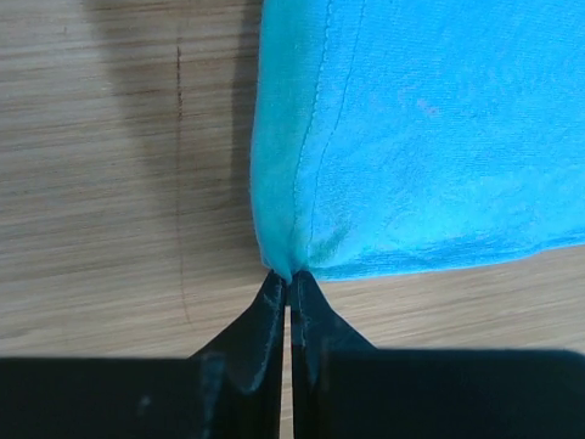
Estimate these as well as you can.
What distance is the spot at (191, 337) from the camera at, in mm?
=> approx. 170 millimetres
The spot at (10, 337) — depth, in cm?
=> approx. 14.6 centimetres
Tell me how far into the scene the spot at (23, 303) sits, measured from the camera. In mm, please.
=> approx. 135 millimetres
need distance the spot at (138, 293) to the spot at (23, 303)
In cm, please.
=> approx. 3.1 centimetres
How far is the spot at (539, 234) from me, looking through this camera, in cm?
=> approx. 16.2 centimetres
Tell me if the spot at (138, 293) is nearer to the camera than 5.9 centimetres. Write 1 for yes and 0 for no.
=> 0
